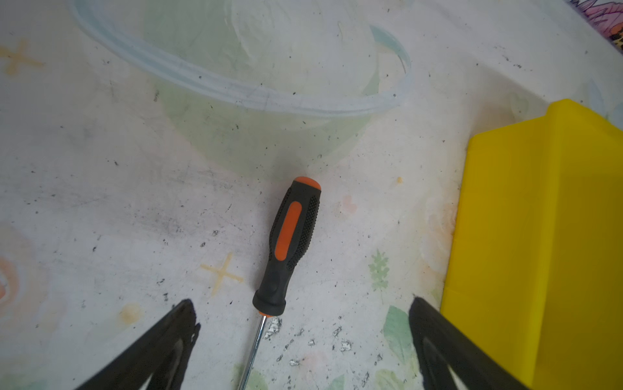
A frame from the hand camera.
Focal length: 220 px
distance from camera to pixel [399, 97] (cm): 21.9
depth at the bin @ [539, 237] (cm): 15.7
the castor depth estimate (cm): No castor visible.
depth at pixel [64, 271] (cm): 14.2
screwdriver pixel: [289, 237]
